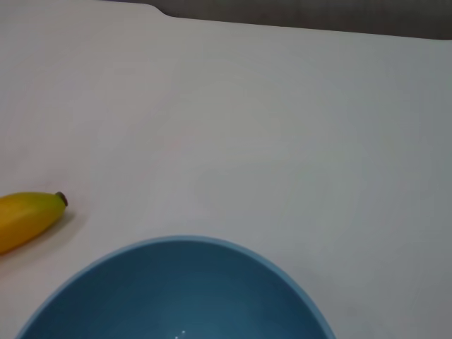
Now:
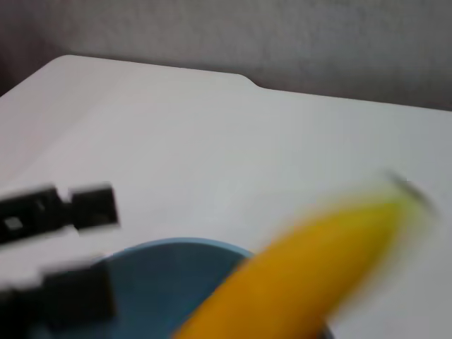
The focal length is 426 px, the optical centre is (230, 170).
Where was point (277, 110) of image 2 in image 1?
[184, 36]
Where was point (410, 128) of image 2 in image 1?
[308, 48]
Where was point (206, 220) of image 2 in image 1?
[104, 141]
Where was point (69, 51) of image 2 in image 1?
out of view
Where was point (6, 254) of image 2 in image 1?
out of view
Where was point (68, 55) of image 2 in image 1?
out of view
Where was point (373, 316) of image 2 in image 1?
[256, 212]
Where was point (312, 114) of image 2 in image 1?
[218, 38]
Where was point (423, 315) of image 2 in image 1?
[301, 207]
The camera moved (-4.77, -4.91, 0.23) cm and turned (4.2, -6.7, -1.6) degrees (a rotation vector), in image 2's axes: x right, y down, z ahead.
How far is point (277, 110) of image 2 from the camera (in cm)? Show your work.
In image 1: (184, 36)
Lens distortion: small
Without the rotation = (184, 36) rotated by (-4.2, 6.7, 1.6) degrees = (238, 70)
Parallax in y = 70 - 110 = -40 px
Pixels from centre = 70 - 170 = -100 px
Depth = (focal length · move down - pixels from centre · move ahead) / parallax = (426 · (-4.91) - (-100) · 0.23) / (-40) = (-2091.66 - (-23)) / (-40) = -2068.66 / (-40) = 51.7 cm
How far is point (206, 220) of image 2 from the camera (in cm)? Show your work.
In image 1: (104, 141)
Lens distortion: small
Without the rotation = (104, 141) rotated by (-4.2, 6.7, 1.6) degrees = (157, 170)
Parallax in y = 170 - 220 = -50 px
Pixels from centre = 170 - 170 = 0 px
Depth = (focal length · move down - pixels from centre · move ahead) / parallax = (426 · (-4.91) - 0 · 0.23) / (-50) = (-2091.66 - 0) / (-50) = -2091.66 / (-50) = 41.8 cm
